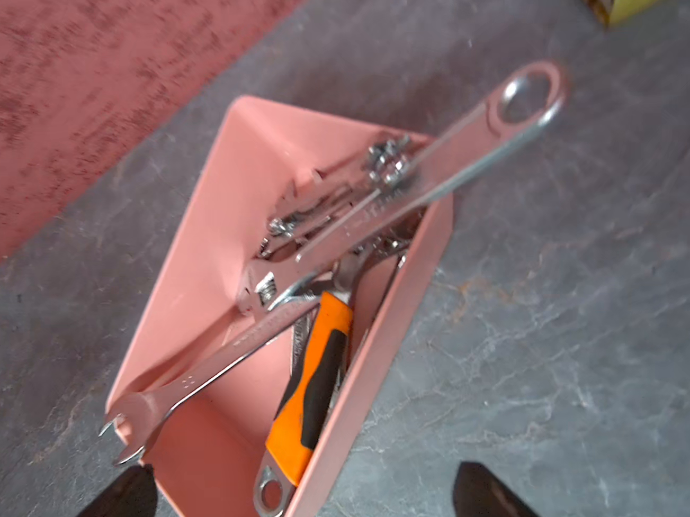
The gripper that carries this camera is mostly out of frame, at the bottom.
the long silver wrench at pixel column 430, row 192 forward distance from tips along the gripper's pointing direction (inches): 4
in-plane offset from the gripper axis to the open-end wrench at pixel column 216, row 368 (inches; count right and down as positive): -2, 3
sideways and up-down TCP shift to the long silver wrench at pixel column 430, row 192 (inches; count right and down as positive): 2, -2
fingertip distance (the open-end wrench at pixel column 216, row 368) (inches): 6
